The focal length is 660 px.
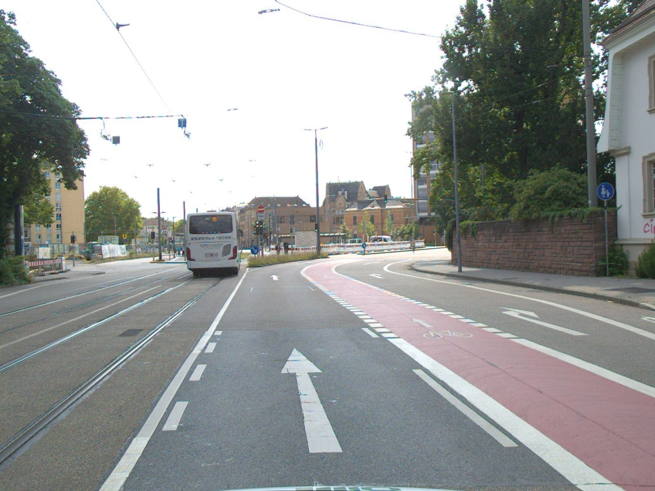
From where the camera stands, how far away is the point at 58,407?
646 centimetres

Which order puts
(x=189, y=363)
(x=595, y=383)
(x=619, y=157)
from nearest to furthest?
(x=595, y=383) → (x=189, y=363) → (x=619, y=157)

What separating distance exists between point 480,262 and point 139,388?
31.7m

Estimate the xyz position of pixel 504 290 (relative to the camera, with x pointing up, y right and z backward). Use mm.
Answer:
(-1318, 5455, -20532)

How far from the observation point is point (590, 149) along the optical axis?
87.3ft

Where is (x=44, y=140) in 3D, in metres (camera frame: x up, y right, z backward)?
(4.92, -14.01, -32.35)

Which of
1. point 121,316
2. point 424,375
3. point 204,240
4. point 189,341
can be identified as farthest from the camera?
point 204,240

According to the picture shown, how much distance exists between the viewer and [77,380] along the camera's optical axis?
758 cm

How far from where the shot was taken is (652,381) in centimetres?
726

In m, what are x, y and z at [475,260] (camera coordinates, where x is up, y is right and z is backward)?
(-0.79, 8.41, -37.82)

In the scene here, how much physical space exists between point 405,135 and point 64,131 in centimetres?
3312

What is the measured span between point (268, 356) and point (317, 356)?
68 cm

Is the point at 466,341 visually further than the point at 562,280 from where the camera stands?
No

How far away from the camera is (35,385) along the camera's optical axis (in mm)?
7530

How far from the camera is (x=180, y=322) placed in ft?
44.6

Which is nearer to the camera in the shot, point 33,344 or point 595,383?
point 595,383

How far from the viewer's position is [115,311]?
54.2 ft

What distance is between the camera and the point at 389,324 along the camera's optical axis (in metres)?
12.4

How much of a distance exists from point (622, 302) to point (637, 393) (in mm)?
10315

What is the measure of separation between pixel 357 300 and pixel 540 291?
5839mm

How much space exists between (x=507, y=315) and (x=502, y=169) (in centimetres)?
2597

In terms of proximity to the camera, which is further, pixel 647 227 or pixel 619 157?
pixel 619 157

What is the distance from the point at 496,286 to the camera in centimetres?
2256
